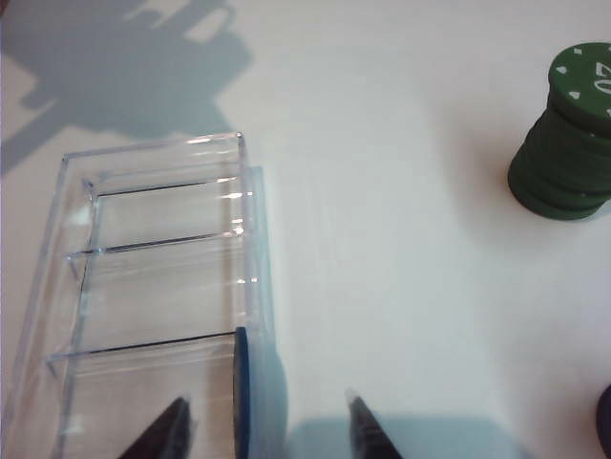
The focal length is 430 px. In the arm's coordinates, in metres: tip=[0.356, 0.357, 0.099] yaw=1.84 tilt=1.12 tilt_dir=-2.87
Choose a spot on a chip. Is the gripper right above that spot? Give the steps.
Chip: at (243, 403)
Going straight down, the gripper lands at: (286, 432)
Gap right in the image ≈ -0.012 m
Gap up in the image ≈ 0.005 m
Image right, in the arm's axes = (cos(yaw), sin(yaw)) = (cos(1.84), sin(1.84)) = (-0.266, 0.964)
Image up, in the arm's axes = (-sin(yaw), cos(yaw)) = (-0.964, -0.266)
Move = gap right × image right + gap up × image up = -0.012 × (-0.266, 0.964) + 0.005 × (-0.964, -0.266) = (-0.002, -0.013) m
New position = tip + move = (0.356, 0.357) + (-0.002, -0.013) = (0.354, 0.344) m
Length of the move = √((-0.002)² + (-0.013)²) = 0.013 m
Lined up (within 0.02 m)? 0.013 < 0.02, so yes
